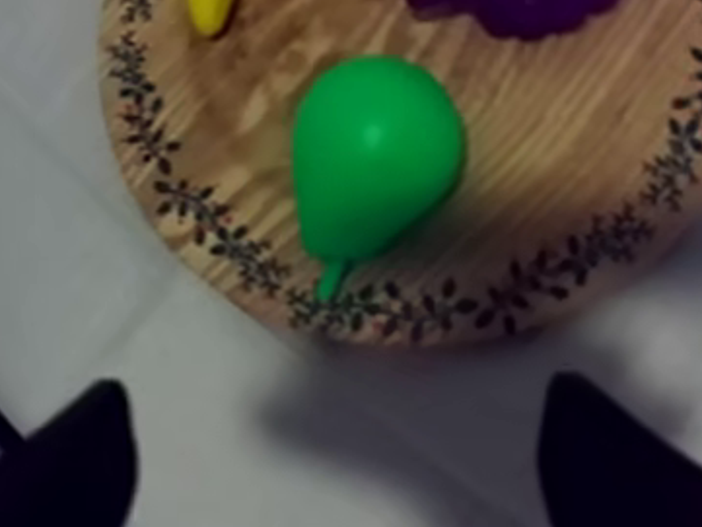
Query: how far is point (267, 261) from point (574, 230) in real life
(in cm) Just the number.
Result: 12.2
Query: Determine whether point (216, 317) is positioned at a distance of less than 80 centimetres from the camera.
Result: Yes.
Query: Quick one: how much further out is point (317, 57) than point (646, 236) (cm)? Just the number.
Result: 5.3
